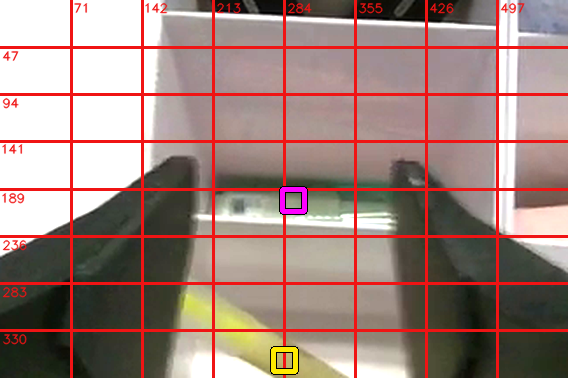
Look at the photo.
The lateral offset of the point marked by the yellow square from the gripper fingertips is 2 millimeters to the left.
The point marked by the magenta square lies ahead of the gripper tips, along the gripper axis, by 56 millimeters.
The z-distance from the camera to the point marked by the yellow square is 181 millimeters.
